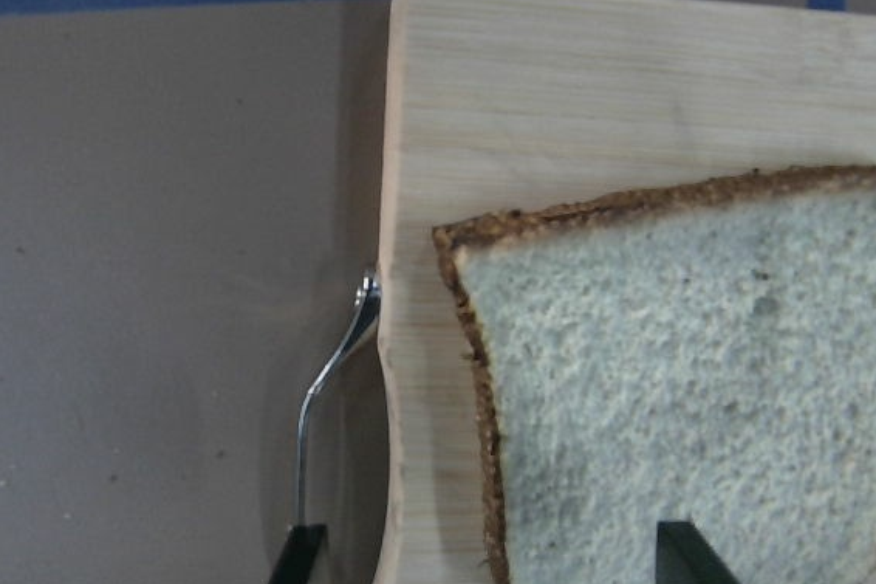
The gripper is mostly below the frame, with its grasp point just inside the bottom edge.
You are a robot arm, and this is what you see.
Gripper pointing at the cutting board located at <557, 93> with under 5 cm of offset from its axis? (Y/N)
N
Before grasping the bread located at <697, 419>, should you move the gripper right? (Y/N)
Y
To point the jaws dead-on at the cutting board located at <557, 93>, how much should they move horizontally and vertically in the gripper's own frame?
To line the gripper up with the cutting board located at <557, 93> in its own frame, it should move 0.015 m right and 0.103 m up.
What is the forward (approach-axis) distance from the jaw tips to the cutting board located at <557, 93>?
The approach-axis offset between the TCP and the cutting board located at <557, 93> is 0.007 m.
